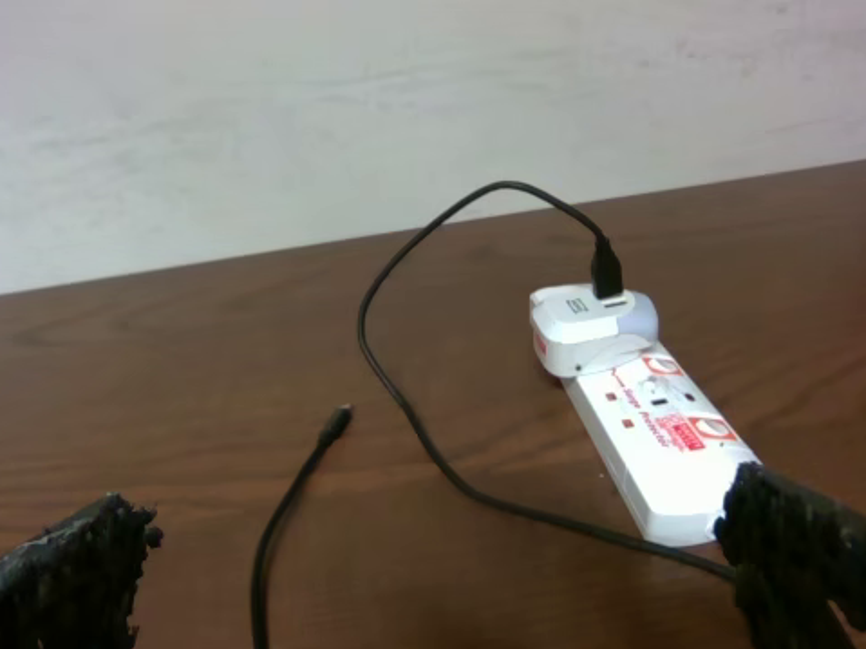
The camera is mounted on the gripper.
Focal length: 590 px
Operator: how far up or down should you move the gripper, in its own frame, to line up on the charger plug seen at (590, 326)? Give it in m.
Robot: 0.067m down
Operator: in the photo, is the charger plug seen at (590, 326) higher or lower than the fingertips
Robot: higher
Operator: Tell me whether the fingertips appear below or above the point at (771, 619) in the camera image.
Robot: above
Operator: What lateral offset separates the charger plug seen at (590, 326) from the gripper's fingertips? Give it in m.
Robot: 0.098m to the right
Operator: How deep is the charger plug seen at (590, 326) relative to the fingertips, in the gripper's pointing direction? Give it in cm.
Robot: approx. 22.7cm
